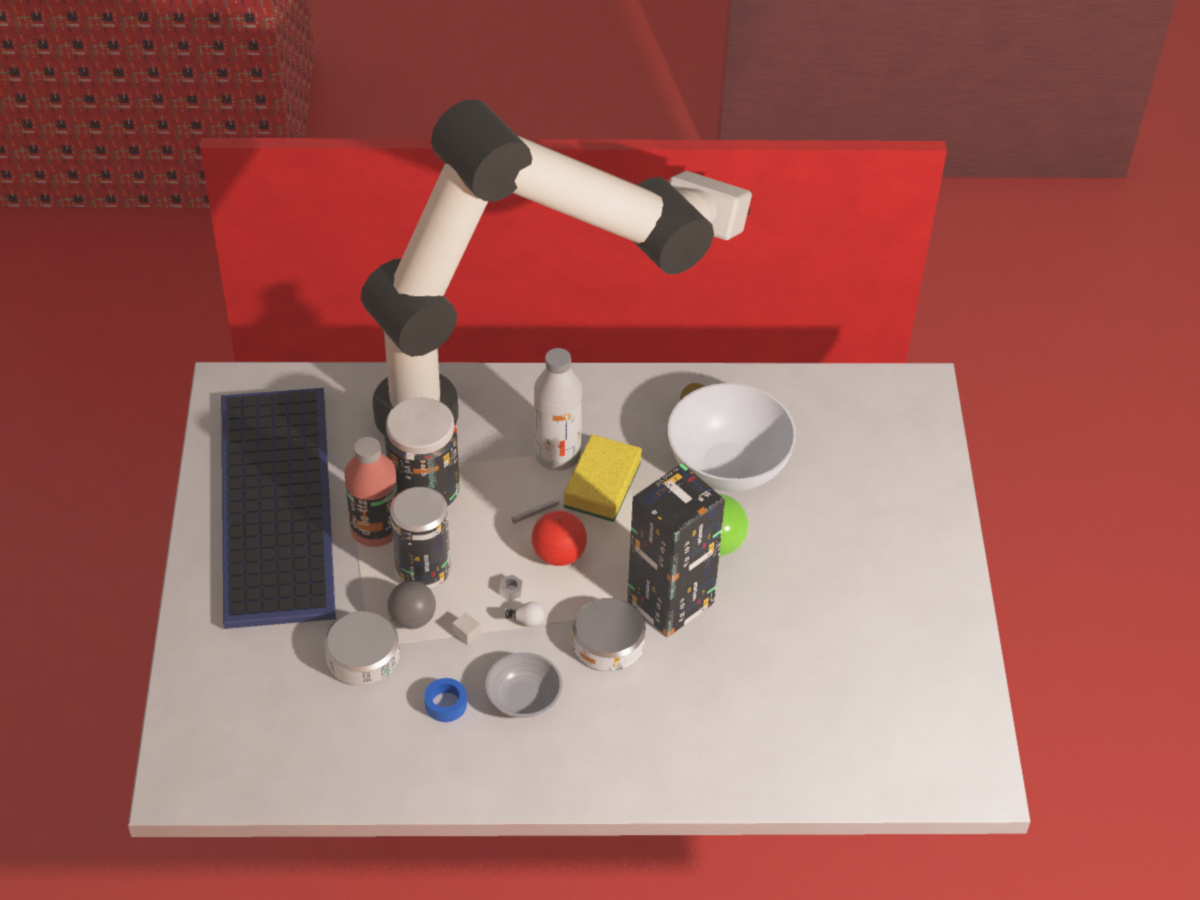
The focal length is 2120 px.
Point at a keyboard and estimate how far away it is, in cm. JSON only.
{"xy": [276, 509], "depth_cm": 257.7}
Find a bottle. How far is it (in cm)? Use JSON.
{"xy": [370, 493], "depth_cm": 248.1}
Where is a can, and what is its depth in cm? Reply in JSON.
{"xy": [421, 536], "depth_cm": 243.5}
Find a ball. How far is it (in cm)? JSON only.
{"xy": [411, 604], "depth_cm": 244.2}
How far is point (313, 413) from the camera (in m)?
2.678
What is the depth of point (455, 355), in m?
3.174
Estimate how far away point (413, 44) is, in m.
4.398
